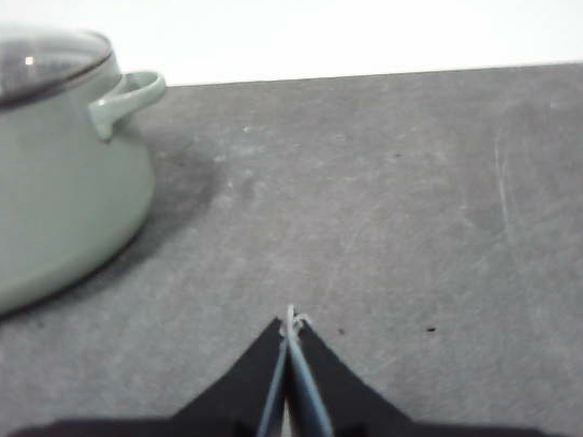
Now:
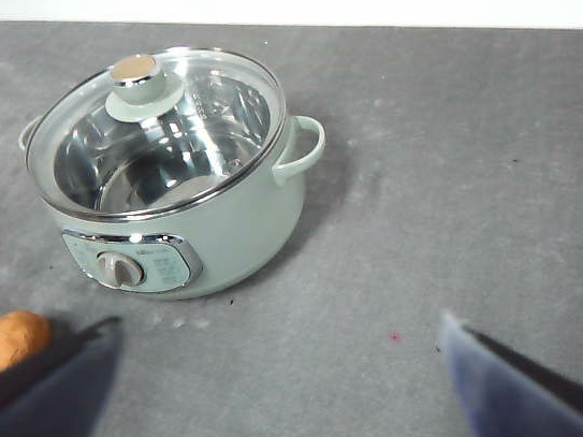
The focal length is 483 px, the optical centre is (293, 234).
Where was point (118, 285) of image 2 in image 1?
out of view
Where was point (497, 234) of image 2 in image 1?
[393, 212]
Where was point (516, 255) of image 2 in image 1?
[419, 226]
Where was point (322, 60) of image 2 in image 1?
[187, 106]
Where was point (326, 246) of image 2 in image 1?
[186, 248]
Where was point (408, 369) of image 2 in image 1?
hidden
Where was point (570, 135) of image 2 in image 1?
[448, 133]
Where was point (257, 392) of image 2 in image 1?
hidden
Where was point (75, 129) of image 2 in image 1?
out of view
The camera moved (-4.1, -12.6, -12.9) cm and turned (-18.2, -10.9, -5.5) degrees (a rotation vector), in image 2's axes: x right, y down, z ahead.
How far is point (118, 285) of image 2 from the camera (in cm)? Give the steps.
Same point in image 1: out of view, so can't triangulate
Depth by eye ≈ 40.8 cm
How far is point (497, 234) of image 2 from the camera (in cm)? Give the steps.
Same point in image 1: (393, 212)
Lens distortion: small
Without the rotation = (393, 212) rotated by (18.2, 10.9, 5.5) degrees = (515, 60)
Parallax in y = 60 - 234 = -174 px
Pixels from centre = 60 - 234 = -174 px
Depth = (focal length × move down - pixels from centre × move ahead) / parallax = (483 × (-12.6) - (-174) × (-12.9)) / (-174) = (-6085.8 - 2244.6) / (-174) = -8330.4 / (-174) = 47.9 cm
